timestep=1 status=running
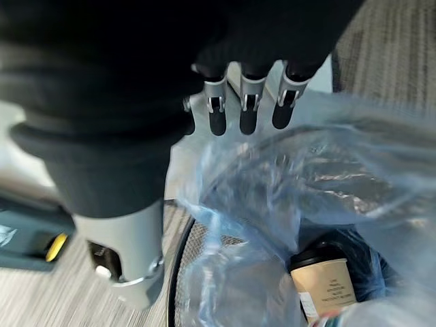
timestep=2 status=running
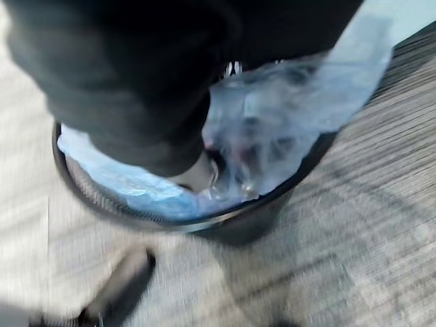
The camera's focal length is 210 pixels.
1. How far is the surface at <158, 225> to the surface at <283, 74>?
The distance of the surface at <158, 225> from the surface at <283, 74> is about 133 millimetres.
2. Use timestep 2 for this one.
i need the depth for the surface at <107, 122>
The distance from the camera to the surface at <107, 122> is 55 millimetres.
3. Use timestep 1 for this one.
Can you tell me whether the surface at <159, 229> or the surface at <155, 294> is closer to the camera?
The surface at <159, 229> and the surface at <155, 294> differ in depth, and the closer of them is the surface at <159, 229>.
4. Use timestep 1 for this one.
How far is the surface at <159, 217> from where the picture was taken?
The surface at <159, 217> is at a depth of 80 millimetres.
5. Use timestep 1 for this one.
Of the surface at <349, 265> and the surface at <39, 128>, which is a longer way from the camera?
Of the two, the surface at <349, 265> and the surface at <39, 128>, the farther is the surface at <349, 265>.
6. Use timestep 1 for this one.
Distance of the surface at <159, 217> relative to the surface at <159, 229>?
The real-world distance between the surface at <159, 229> and the surface at <159, 217> is approximately 8 millimetres.
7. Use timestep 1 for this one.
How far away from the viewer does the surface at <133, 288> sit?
Judging by eye, the surface at <133, 288> is 104 millimetres from the camera.
